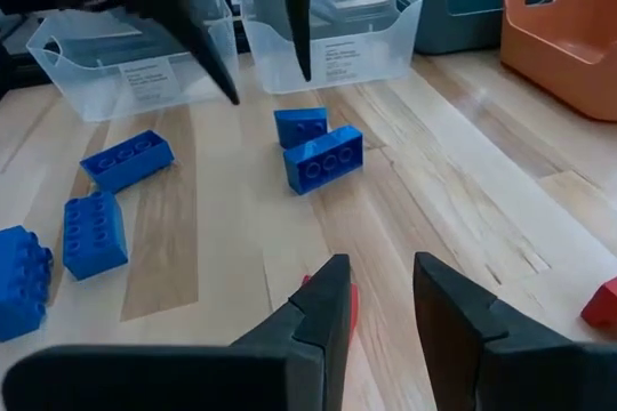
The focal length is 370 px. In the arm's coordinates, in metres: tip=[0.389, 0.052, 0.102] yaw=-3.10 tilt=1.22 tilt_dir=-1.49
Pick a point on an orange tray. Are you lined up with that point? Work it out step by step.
Orange tray: at (608, 51)
Going straight down, the gripper lands: below the image
Error right in the image ≈ 0.206 m
Error up in the image ≈ 0.249 m
Image right, in the arm's axes = (cos(yaw), sin(yaw)) = (cos(-3.10), sin(-3.10)) = (-0.999, -0.042)
Image up, in the arm's axes = (-sin(yaw), cos(yaw)) = (0.042, -0.999)
Move = error right * image right + error up * image up = 0.206 * (-0.999, -0.042) + 0.249 * (0.042, -0.999) = (-0.195, -0.257) m
Target = tip + move = (0.389, 0.052) + (-0.195, -0.257) = (0.194, -0.205) m
Length of the move = sqrt((-0.195)^2 + (-0.257)^2) = 0.323 m
Lined up (within 0.02 m)? 0.323 >= 0.02, so no
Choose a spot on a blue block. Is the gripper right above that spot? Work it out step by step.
Blue block: at (128, 161)
Going straight down, the gripper lands: below the image
Error right in the image ≈ -0.196 m
Error up in the image ≈ 0.185 m
Image right, in the arm's axes = (cos(yaw), sin(yaw)) = (cos(-3.10), sin(-3.10)) = (-0.999, -0.042)
Image up, in the arm's axes = (-sin(yaw), cos(yaw)) = (0.042, -0.999)
Move = error right * image right + error up * image up = -0.196 * (-0.999, -0.042) + 0.185 * (0.042, -0.999) = (0.204, -0.177) m
Target = tip + move = (0.389, 0.052) + (0.204, -0.177) = (0.593, -0.125) m
Length of the move = sqrt(0.204^2 + (-0.177)^2) = 0.270 m
Lined up (within 0.02 m)? 0.270 >= 0.02, so no
